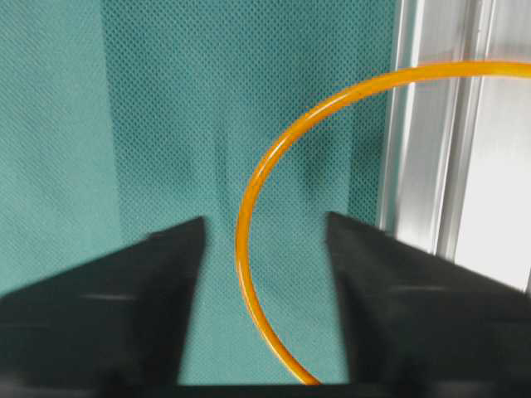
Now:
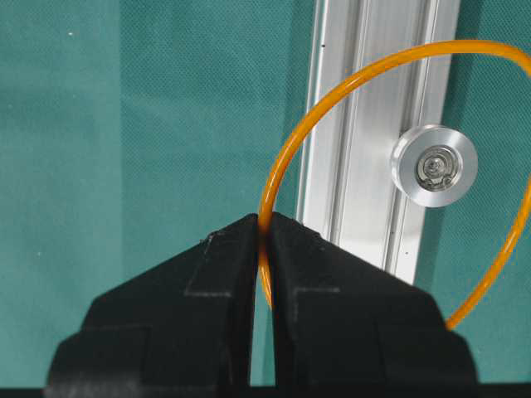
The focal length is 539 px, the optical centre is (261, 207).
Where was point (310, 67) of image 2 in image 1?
out of view
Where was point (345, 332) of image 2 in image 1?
on the gripper
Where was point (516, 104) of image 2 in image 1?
out of view
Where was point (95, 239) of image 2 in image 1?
[71, 87]
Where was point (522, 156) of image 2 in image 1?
out of view
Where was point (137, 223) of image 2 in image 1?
[132, 58]
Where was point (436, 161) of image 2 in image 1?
out of view
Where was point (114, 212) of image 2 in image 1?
[95, 40]
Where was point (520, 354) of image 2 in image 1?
out of view
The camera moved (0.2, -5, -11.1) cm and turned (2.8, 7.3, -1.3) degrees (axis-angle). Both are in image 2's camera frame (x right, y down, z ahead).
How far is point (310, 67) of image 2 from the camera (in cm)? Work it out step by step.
Same point in image 1: out of view, so can't triangulate
Depth ≈ 25.8 cm
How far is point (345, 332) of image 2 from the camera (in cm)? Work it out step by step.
Same point in image 1: it moves with the camera, so can't triangulate
Depth ≈ 7.6 cm
